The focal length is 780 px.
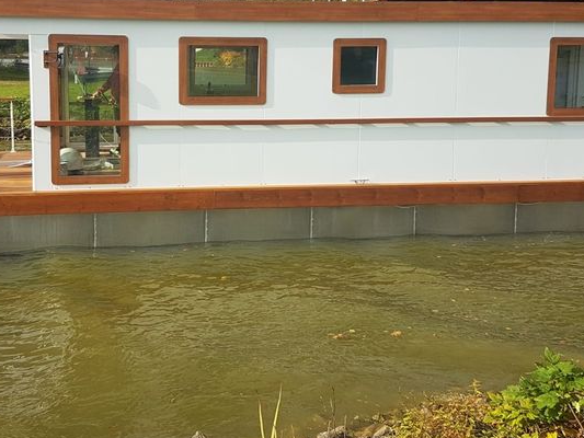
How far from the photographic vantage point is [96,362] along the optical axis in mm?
6907

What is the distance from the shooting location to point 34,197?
368 inches

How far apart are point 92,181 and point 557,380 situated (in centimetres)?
646

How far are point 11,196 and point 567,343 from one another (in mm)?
6399

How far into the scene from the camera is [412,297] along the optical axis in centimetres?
874

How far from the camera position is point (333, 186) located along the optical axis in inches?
404

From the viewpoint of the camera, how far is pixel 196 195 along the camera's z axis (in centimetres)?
987

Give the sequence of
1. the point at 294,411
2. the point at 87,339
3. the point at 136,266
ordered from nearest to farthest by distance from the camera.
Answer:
the point at 294,411, the point at 87,339, the point at 136,266

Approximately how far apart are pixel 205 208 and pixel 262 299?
1.91m

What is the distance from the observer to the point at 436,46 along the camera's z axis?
10.4 metres

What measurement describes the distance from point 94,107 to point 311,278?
134 inches

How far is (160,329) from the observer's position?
7677 mm

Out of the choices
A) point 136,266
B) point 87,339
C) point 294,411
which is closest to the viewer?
point 294,411

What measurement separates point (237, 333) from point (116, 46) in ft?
13.3

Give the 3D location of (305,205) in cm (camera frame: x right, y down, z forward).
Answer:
(17, -19, 1023)

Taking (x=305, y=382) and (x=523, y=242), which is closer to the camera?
(x=305, y=382)

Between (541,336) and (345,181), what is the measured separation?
3.55 m

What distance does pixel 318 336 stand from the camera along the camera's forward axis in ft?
25.0

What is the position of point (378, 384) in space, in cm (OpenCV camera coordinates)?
(71, 137, 663)

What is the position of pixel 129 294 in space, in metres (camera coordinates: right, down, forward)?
(-1.79, 0.82, 8.57)

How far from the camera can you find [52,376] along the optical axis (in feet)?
21.7
